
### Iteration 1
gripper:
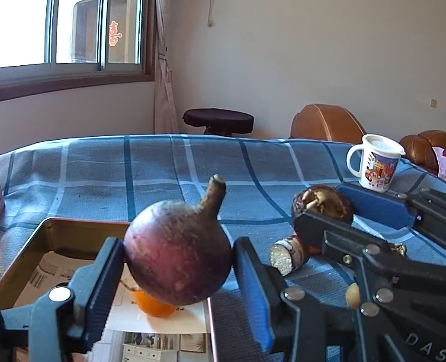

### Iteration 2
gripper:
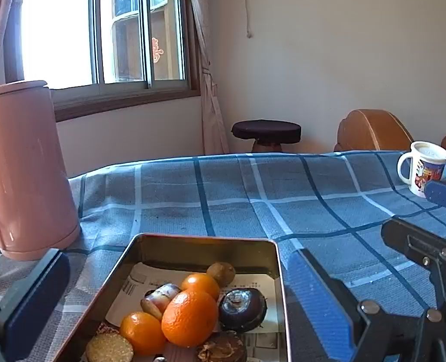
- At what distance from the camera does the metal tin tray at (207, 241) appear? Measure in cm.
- Approximately 26.8 centimetres
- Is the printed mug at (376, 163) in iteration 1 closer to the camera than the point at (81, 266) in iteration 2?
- No
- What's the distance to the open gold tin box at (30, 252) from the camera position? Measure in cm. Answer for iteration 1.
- Approximately 17.3 centimetres
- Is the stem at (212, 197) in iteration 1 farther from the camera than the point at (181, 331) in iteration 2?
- No
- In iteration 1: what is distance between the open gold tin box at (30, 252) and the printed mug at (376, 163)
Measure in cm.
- Approximately 56.5 centimetres
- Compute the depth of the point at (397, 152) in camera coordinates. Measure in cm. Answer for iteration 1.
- Approximately 44.3 centimetres
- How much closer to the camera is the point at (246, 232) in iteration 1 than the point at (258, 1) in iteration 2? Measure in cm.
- 187.6 centimetres
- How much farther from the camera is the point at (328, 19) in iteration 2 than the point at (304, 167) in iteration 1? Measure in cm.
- 154.3 centimetres
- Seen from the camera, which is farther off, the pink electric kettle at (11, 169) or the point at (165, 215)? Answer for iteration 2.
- The point at (165, 215)
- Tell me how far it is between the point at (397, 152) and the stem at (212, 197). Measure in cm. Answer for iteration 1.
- Approximately 48.8 centimetres
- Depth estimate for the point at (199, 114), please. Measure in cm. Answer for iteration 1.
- Approximately 214.8 centimetres
